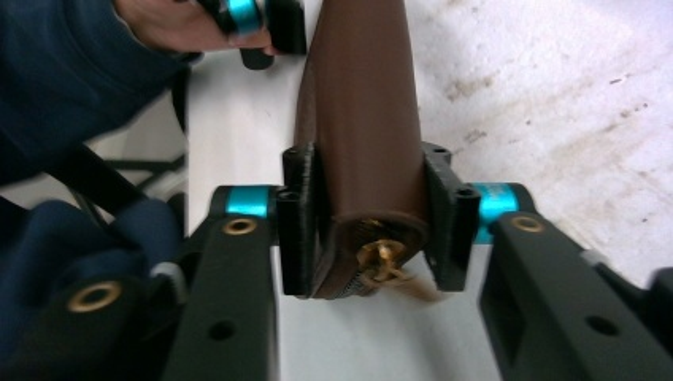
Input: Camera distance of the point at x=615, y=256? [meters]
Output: 0.102 meters.
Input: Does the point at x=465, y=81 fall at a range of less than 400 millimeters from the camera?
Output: Yep.
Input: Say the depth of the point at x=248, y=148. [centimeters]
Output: 23.0 centimeters.
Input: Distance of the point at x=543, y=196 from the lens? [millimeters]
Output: 122 millimeters.
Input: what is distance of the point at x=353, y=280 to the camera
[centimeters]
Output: 10.3 centimeters.
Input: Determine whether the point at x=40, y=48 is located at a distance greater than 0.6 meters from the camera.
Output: Nope.
